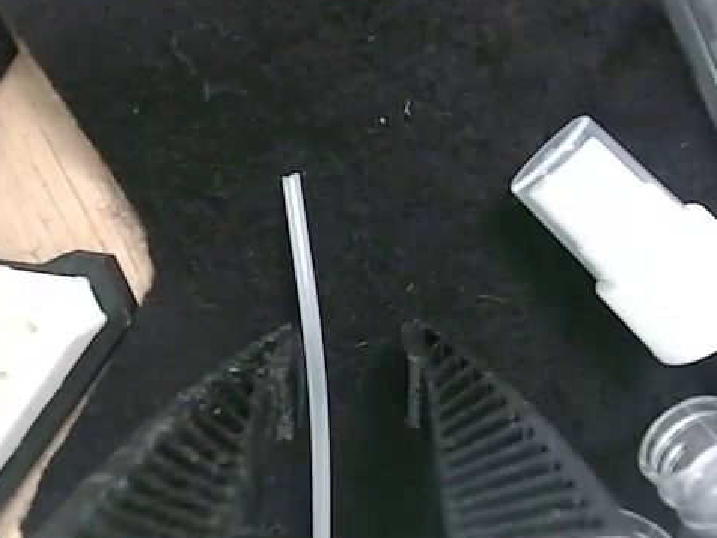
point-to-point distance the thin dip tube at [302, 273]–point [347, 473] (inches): 1.6
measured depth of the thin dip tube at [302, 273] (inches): 5.2
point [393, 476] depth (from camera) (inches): 5.4
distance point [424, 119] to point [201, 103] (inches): 1.6
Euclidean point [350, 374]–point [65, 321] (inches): 2.1
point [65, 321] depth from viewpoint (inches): 4.8
